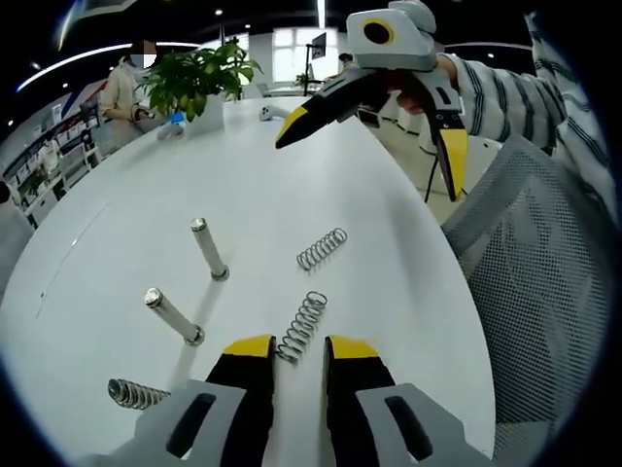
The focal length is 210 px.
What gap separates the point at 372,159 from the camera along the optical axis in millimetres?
356

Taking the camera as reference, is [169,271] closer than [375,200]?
Yes

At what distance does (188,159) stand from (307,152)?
10.56 inches

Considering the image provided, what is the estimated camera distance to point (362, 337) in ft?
0.42

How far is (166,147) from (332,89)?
0.59 meters

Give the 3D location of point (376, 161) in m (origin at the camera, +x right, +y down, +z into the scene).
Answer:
(0.135, -0.150, 0.348)

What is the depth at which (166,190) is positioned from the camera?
280 mm

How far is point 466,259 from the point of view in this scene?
0.643ft

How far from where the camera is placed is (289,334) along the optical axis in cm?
13.0

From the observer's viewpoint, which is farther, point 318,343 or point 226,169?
point 226,169

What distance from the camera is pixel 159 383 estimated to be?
0.09 m

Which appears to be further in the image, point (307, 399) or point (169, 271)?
point (169, 271)

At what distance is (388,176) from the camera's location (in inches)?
12.01

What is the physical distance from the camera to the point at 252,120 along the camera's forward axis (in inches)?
25.14

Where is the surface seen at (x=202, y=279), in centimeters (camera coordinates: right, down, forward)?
(-9.0, 3.3, 16.2)

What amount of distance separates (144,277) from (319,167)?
29.0cm

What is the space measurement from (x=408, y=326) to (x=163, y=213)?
30.9 centimetres
